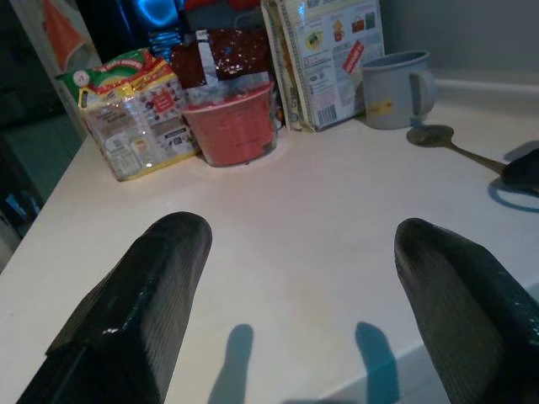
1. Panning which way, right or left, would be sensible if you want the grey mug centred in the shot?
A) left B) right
B) right
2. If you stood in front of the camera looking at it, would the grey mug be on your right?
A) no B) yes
A) no
